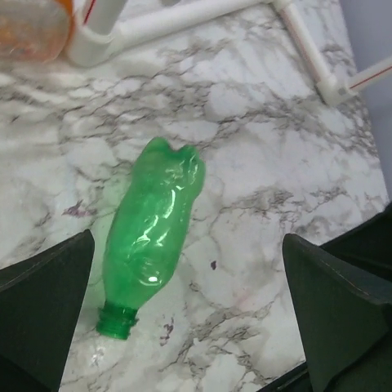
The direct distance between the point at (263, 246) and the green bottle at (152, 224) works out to 186 millimetres.
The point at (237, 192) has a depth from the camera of 381 millimetres.
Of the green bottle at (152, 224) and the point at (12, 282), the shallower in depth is the point at (12, 282).
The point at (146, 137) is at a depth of 324 millimetres.
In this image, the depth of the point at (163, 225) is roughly 249 millimetres.
